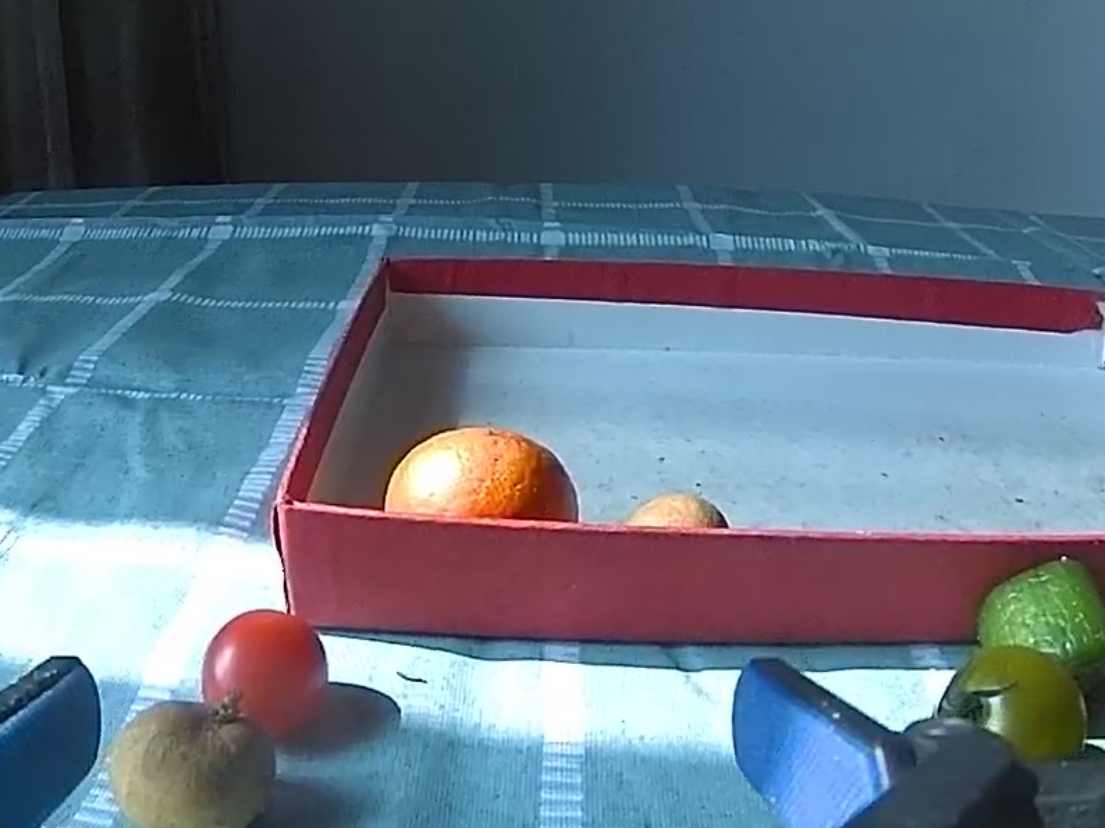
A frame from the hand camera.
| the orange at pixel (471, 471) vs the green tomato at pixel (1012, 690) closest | The green tomato |
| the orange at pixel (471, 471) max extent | 3.9cm |
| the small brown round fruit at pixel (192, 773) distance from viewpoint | 17.0cm |
